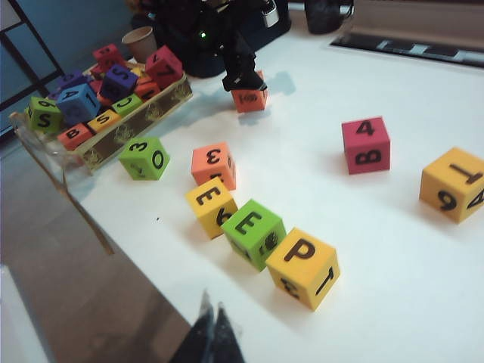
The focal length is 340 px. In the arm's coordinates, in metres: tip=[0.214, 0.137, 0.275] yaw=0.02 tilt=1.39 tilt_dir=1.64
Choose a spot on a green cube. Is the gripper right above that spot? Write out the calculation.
Green cube: at (254, 231)
Going straight down, the gripper lands: below the picture
Error right in the picture ≈ -0.035 m
Error up in the picture ≈ 0.193 m
Picture right, in the arm's axes = (cos(yaw), sin(yaw)) = (cos(0.02), sin(0.02)) = (1.000, 0.020)
Picture up, in the arm's axes = (-sin(yaw), cos(yaw)) = (-0.020, 1.000)
Move = error right × picture right + error up × picture up = -0.035 × (1.000, 0.020) + 0.193 × (-0.020, 1.000) = (-0.039, 0.192) m
Goal = tip + move = (0.214, 0.137) + (-0.039, 0.192) = (0.175, 0.329) m
Distance to move = √((-0.039)² + 0.192²) = 0.196 m
Lined up (within 0.02 m)? 0.196 ≥ 0.02, so no
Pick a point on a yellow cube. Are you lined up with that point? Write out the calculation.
Yellow cube: at (452, 181)
Going straight down, the gripper lands: below the picture
Error right in the picture ≈ 0.171 m
Error up in the picture ≈ 0.218 m
Picture right, in the arm's axes = (cos(yaw), sin(yaw)) = (cos(0.02), sin(0.02)) = (1.000, 0.020)
Picture up, in the arm's axes = (-sin(yaw), cos(yaw)) = (-0.020, 1.000)
Move = error right × picture right + error up × picture up = 0.171 × (1.000, 0.020) + 0.218 × (-0.020, 1.000) = (0.167, 0.221) m
Goal = tip + move = (0.214, 0.137) + (0.167, 0.221) = (0.381, 0.358) m
Distance to move = √(0.167² + 0.221²) = 0.277 m
Lined up (within 0.02 m)? 0.277 ≥ 0.02, so no
